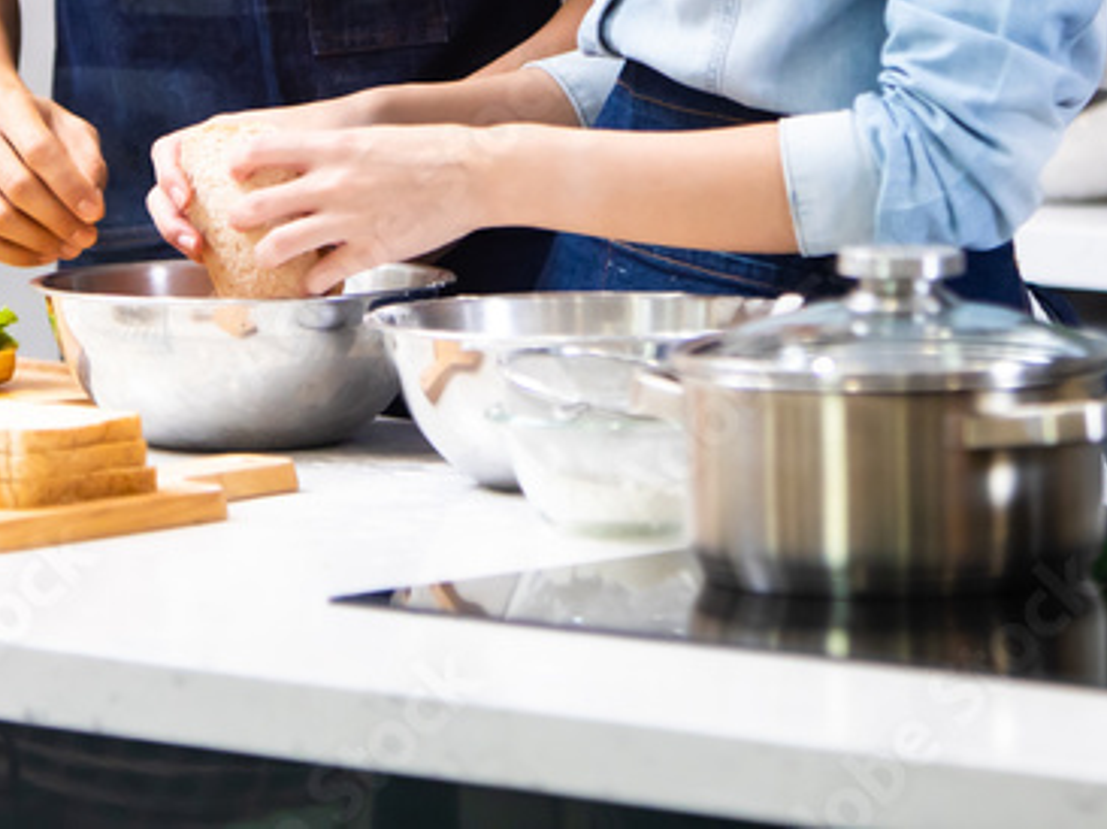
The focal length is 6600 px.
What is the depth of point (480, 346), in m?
3.262
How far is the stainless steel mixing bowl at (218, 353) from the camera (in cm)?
337.2
